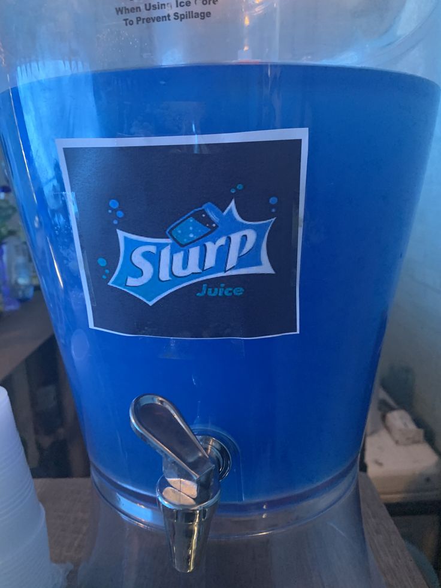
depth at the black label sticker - 40 centimetres.
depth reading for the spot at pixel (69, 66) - 42 centimetres.
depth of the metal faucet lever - 42 centimetres.
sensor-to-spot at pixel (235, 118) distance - 39 centimetres.
